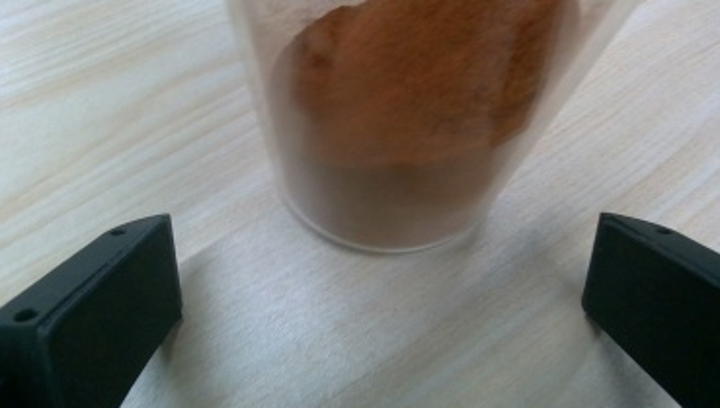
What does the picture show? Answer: A clear container with reddish-brown contents stands on a pale wood-grain surface between two black gripper fingers.
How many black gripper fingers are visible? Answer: Two
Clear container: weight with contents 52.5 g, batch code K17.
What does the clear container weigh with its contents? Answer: 52.5 g
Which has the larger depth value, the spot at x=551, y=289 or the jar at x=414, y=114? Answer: The spot at x=551, y=289 is the more distant one.
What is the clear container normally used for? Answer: Holding food or drink
